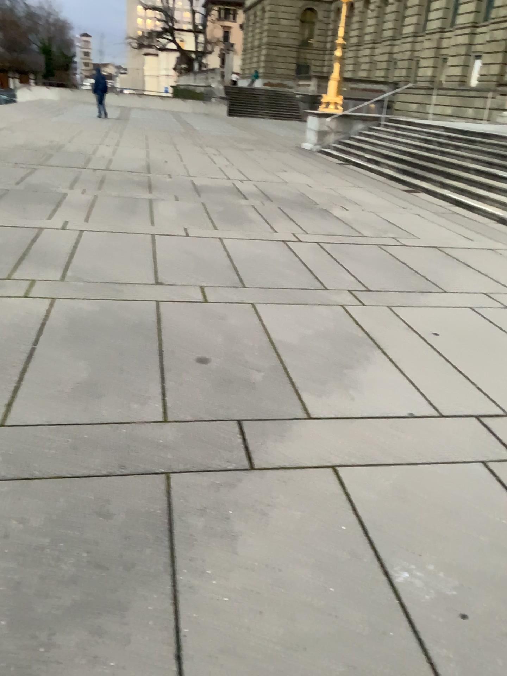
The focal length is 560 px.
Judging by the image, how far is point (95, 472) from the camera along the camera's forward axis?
2342mm

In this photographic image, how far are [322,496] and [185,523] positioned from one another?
1.93 ft

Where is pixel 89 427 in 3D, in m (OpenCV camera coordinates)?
(-0.77, 0.46, 2.65)

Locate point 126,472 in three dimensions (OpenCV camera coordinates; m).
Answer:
(-0.53, 0.60, 2.37)

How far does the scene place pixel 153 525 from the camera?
6.86 feet

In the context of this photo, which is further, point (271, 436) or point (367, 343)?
point (367, 343)

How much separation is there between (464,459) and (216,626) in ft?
4.95

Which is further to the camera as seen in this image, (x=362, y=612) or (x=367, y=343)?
(x=367, y=343)

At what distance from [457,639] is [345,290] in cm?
338

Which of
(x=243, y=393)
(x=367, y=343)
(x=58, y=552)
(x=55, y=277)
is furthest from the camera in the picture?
(x=55, y=277)

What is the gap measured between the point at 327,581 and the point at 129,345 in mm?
2026

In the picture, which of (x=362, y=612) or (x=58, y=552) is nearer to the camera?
(x=362, y=612)

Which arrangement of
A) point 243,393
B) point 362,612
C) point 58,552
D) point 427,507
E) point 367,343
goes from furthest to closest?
point 367,343 > point 243,393 > point 427,507 > point 58,552 > point 362,612

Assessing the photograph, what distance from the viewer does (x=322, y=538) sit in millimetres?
2107

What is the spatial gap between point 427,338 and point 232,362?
1.53m

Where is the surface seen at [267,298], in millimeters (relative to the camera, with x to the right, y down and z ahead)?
(115, -260, 4516)

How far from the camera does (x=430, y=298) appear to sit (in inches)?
192

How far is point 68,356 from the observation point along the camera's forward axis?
3.29 meters

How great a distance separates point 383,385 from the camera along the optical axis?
330 centimetres

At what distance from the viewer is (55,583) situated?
1.81m

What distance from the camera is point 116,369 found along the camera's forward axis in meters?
3.19

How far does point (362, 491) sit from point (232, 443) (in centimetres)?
63

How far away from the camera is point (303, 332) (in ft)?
12.9
